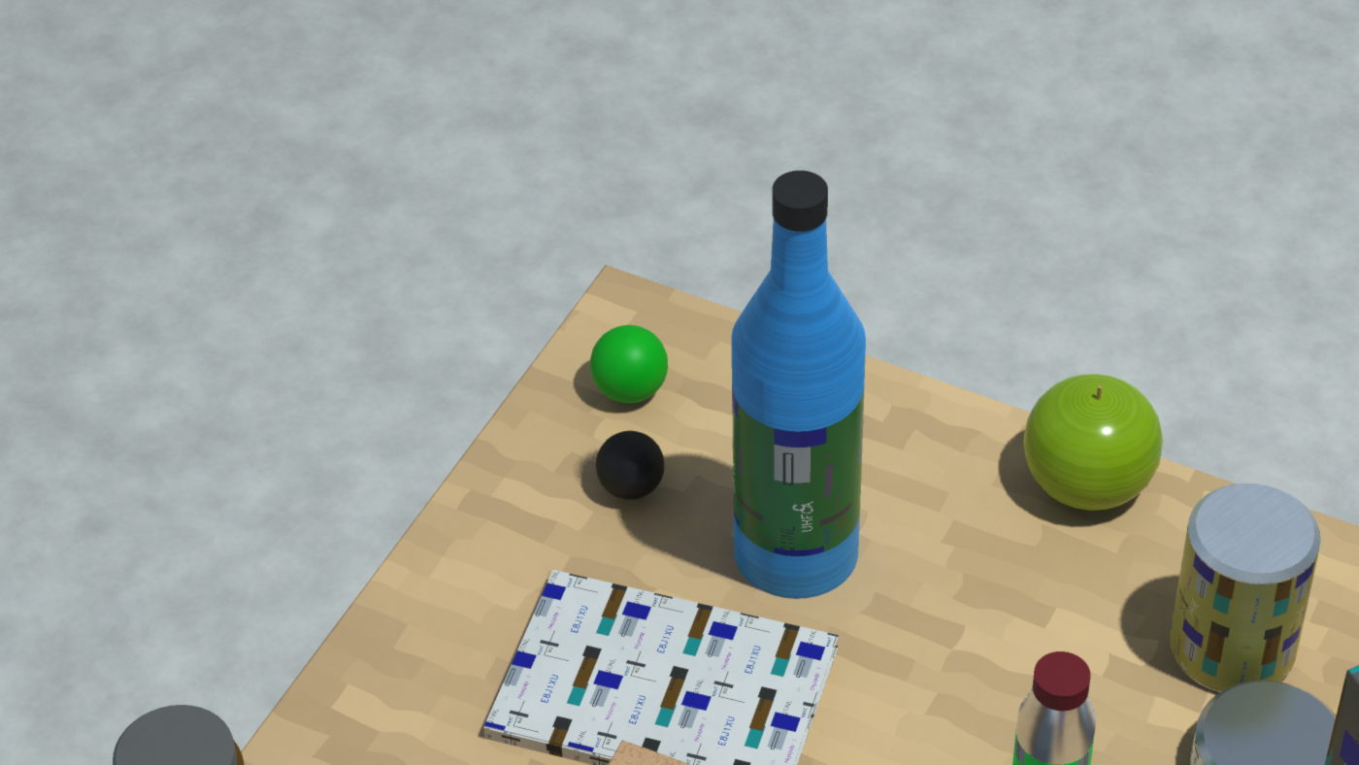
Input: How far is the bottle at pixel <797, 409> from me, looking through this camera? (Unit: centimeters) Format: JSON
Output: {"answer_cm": 162}
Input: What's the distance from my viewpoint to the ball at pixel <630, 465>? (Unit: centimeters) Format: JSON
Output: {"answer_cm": 177}
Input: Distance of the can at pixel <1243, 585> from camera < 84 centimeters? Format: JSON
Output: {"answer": false}
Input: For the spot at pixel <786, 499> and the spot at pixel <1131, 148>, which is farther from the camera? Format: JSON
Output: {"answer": "spot at pixel <1131, 148>"}
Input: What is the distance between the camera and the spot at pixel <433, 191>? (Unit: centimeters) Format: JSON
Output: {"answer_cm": 316}
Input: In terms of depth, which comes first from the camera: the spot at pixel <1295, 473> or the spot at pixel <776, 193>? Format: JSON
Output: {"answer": "spot at pixel <776, 193>"}
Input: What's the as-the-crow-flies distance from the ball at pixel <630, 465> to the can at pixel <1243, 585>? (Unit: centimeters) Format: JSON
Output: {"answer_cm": 38}
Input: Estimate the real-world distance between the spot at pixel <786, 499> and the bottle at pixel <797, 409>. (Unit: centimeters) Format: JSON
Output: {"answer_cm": 8}
